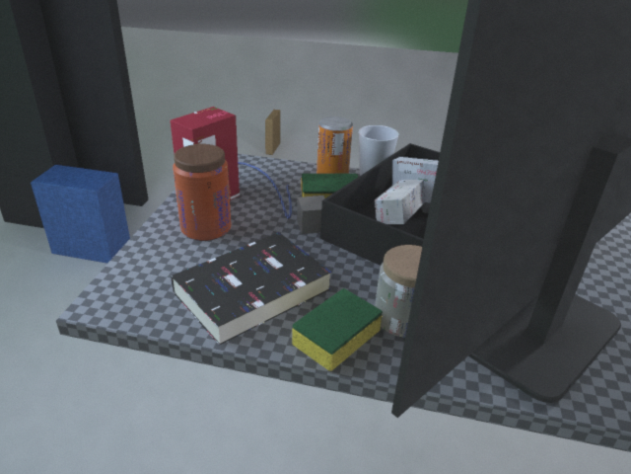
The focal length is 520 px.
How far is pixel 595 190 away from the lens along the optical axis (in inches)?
22.58

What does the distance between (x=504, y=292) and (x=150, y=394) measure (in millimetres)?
1305

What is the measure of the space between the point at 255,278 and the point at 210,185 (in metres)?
0.177

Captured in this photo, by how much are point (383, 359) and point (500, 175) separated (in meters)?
0.328

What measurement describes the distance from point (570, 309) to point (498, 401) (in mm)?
213

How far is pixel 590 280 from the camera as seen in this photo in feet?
2.723

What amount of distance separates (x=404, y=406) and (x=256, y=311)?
26.2 cm

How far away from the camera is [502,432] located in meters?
1.537

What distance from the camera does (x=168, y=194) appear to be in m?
2.602

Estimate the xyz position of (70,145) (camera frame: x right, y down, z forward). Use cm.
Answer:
(-104.3, -38.8, 218.7)

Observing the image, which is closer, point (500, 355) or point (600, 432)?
point (600, 432)

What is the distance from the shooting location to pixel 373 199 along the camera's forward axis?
1.002 metres

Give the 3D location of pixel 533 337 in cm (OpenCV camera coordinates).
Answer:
(28.6, 13.1, 70.0)

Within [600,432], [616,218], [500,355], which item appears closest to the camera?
[600,432]

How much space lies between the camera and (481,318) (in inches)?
21.81

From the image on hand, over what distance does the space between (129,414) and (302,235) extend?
3.164ft

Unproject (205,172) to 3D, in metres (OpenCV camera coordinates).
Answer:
(-0.171, -0.100, 0.808)

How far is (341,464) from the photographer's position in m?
1.424

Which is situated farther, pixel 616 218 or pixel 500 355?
pixel 616 218

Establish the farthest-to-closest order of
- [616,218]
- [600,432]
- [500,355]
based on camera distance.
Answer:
1. [616,218]
2. [500,355]
3. [600,432]

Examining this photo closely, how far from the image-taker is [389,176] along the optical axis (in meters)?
1.025

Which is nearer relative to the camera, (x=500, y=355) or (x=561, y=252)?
(x=561, y=252)

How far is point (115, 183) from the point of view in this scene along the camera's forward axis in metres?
2.040
